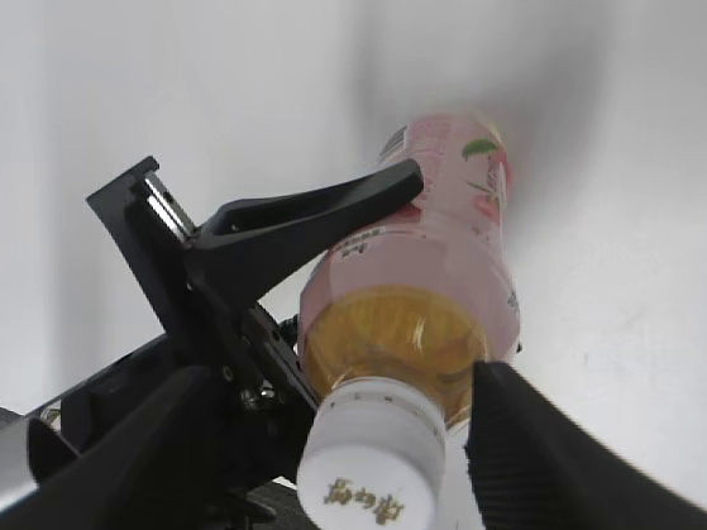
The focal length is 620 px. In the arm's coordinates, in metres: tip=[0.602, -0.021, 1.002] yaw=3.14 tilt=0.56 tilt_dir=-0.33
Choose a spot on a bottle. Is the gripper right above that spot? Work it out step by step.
Bottle: pixel (409, 302)
Spot straight below the gripper: (342, 410)
Error right in the picture ≈ 0.003 m
Error up in the picture ≈ 0.017 m
Picture right, in the arm's axes = (cos(yaw), sin(yaw)) = (cos(3.14), sin(3.14)) = (-1.000, 0.002)
Picture up, in the arm's axes = (-sin(yaw), cos(yaw)) = (-0.002, -1.000)
Move = error right × picture right + error up × picture up = 0.003 × (-1.000, 0.002) + 0.017 × (-0.002, -1.000) = (-0.003, -0.017) m
Target = tip + move = (0.602, -0.021) + (-0.003, -0.017) = (0.599, -0.038) m
Distance to move = √((-0.003)² + (-0.017)²) = 0.017 m
Lined up (within 0.02 m)? 0.017 < 0.02, so yes
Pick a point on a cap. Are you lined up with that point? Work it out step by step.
Cap: pixel (372, 462)
Spot straight below the gripper: (342, 410)
Error right in the picture ≈ 0.012 m
Error up in the picture ≈ -0.002 m
Picture right, in the arm's axes = (cos(yaw), sin(yaw)) = (cos(3.14), sin(3.14)) = (-1.000, 0.002)
Picture up, in the arm's axes = (-sin(yaw), cos(yaw)) = (-0.002, -1.000)
Move = error right × picture right + error up × picture up = 0.012 × (-1.000, 0.002) + (-0.002) × (-0.002, -1.000) = (-0.012, 0.002) m
Target = tip + move = (0.602, -0.021) + (-0.012, 0.002) = (0.590, -0.019) m
Distance to move = √((-0.012)² + 0.002²) = 0.012 m
Lined up (within 0.02 m)? 0.012 < 0.02, so yes
